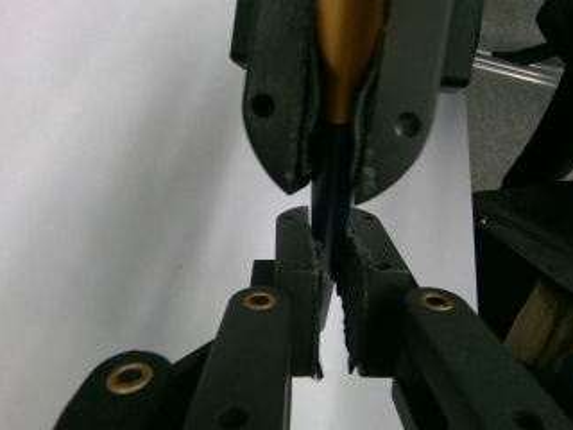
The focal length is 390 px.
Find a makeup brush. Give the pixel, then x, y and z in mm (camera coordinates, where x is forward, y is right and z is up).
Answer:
(332, 192), at (86, 10, 5)

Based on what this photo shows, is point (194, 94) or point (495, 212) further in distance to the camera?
point (495, 212)

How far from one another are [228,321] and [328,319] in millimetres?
131

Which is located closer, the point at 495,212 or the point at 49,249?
the point at 49,249

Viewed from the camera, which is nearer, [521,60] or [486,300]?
[486,300]

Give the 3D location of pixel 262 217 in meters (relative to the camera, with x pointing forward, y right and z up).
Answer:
(0.210, -0.013, -0.001)

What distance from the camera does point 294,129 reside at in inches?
2.91

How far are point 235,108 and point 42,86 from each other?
0.115 metres

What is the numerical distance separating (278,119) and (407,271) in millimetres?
40

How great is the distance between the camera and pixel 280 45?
69 mm

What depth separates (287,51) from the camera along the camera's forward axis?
0.069 meters

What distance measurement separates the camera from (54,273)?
0.604ft

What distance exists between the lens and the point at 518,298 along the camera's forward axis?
1.025 ft

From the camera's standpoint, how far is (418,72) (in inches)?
3.04

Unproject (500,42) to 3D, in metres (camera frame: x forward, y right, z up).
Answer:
(1.372, 0.765, 0.618)

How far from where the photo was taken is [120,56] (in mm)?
248

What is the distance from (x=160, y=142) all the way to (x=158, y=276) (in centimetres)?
7.9

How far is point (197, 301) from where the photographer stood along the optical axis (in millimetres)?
186
